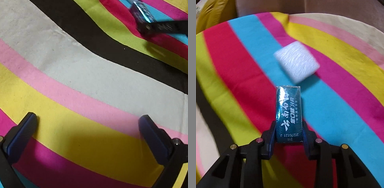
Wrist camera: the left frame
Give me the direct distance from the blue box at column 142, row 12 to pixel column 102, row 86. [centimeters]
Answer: It comes to 16.0 centimeters.
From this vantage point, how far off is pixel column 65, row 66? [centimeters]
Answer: Looks like 13.9 centimeters.
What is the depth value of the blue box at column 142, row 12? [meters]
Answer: 0.169 meters from the camera.
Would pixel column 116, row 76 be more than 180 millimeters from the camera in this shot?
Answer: nope
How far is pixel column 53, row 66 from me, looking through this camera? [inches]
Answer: Looks like 5.3 inches.
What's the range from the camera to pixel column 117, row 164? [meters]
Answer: It's about 0.098 meters away.
